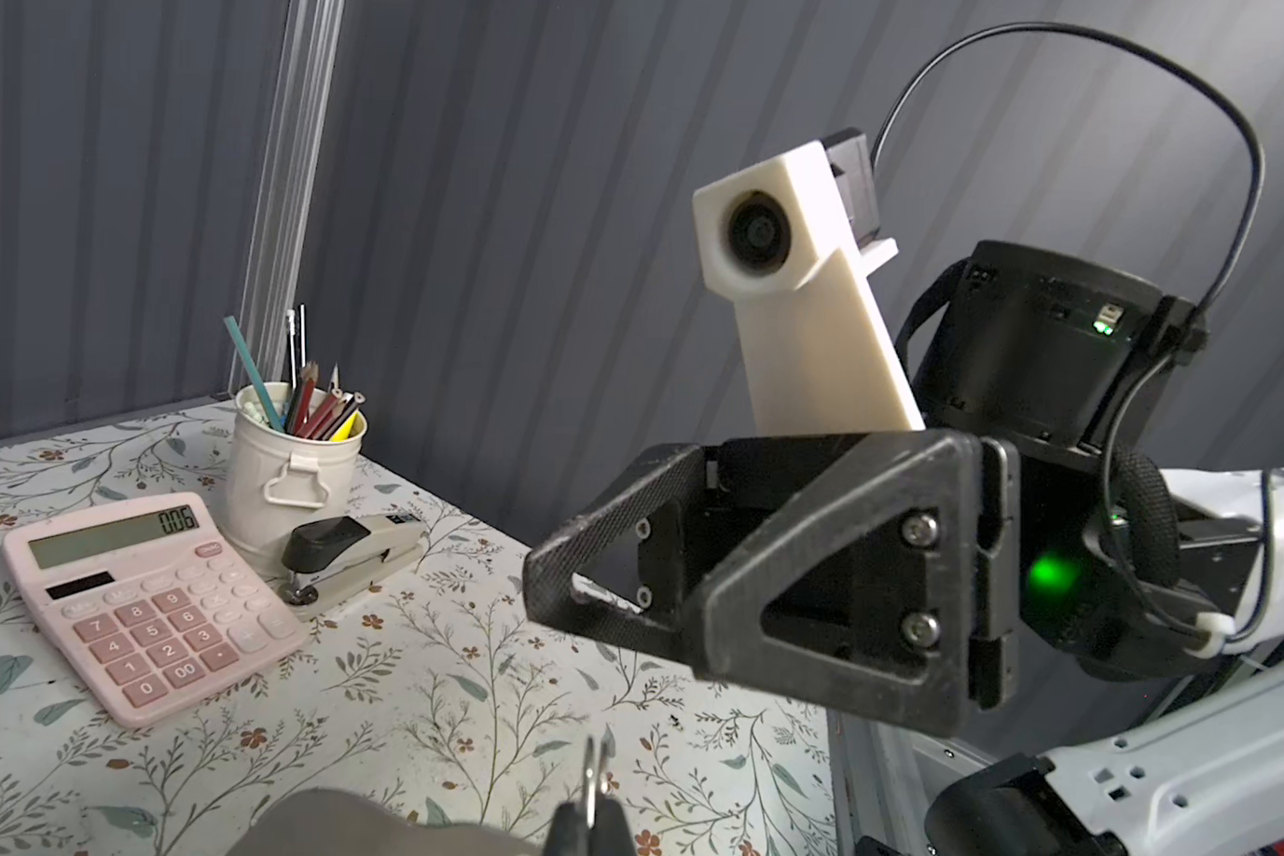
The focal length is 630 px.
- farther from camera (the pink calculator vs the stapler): stapler
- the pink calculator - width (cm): 11.8
